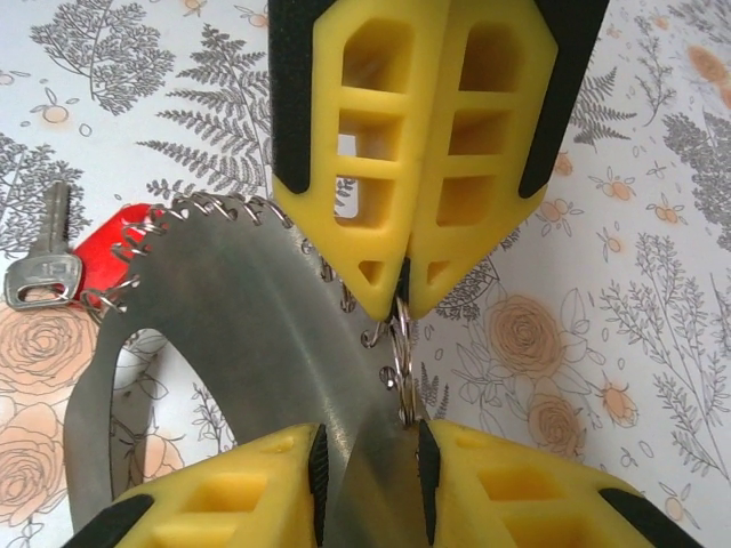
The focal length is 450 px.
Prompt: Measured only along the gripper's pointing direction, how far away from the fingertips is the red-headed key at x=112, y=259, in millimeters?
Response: About 80 mm.

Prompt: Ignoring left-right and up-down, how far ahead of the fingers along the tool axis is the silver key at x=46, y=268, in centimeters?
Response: About 8 cm.

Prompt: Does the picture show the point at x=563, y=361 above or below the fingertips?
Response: Above.

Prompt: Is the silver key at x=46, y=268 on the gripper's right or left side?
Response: Left.

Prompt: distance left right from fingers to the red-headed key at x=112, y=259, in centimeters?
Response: Left by 9 cm.

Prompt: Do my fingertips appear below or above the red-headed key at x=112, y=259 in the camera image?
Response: Below.

